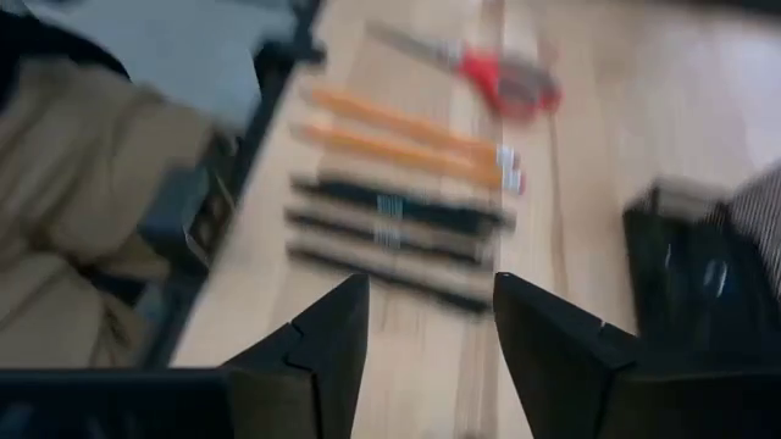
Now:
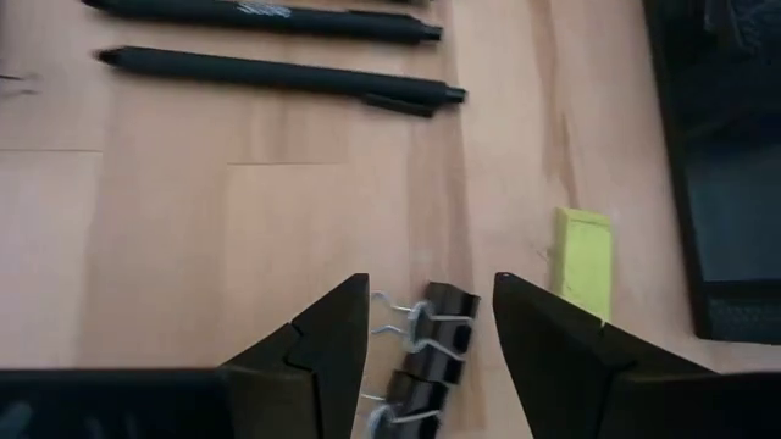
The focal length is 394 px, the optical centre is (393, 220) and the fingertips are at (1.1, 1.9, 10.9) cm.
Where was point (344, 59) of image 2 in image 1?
[429, 266]
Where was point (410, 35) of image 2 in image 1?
[474, 258]
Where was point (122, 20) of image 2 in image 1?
[304, 225]
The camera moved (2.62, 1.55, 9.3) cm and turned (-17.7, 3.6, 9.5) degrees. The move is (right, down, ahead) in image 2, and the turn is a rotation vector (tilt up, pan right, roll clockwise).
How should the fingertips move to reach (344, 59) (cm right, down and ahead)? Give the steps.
Match in image 1: (429, 266)
Lens distortion: small
Corrected for the turn = (429, 266) rotated by (17.7, -3.6, -9.5) degrees = (401, 139)
Parallax in y = 139 − 59 = 80 px
Pixels from centre = 139 − 220 = -81 px
Depth = (focal length × move down − pixels from centre × move ahead) / parallax = (394 × 1.55 − (-81) × 9.3) / 80 = (610.7 − (-753.3)) / 80 = 1364 / 80 = 17.1 cm
Right of the camera = (x − centre x) × depth / focal length = (344 − 393) × 17.1 / 394 = -2.1 cm
Down from the camera = (y − centre y) × depth / focal length = (59 − 220) × 17.1 / 394 = -7.0 cm
From the fingertips = (right, down, depth) − fingertips = (-2.1, -7.0, 17.1) − (1.1, 1.9, 10.9) = (-3.2, -8.9, 6.2) cm
Would closing now pinch that exact spot? no
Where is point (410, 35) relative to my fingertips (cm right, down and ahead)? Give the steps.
Match in image 1: (474, 258)
Lens distortion: small
Corrected for the turn = (474, 258) rotated by (17.7, -3.6, -9.5) degrees = (445, 123)
Parallax in y = 123 − 35 = 88 px
Pixels from centre = 123 − 220 = -97 px
Depth = (focal length × move down − pixels from centre × move ahead) / parallax = (394 × 1.55 − (-97) × 9.3) / 88 = (610.7 − (-902.1)) / 88 = 1512.8 / 88 = 17.2 cm
Right of the camera = (x − centre x) × depth / focal length = (410 − 393) × 17.2 / 394 = 0.7 cm
Down from the camera = (y − centre y) × depth / focal length = (35 − 220) × 17.2 / 394 = -8.1 cm
From the fingertips = (right, down, depth) − fingertips = (0.7, -8.1, 17.2) − (1.1, 1.9, 10.9) = (-0.4, -10.0, 6.3) cm
Would closing now pinch that exact spot? no
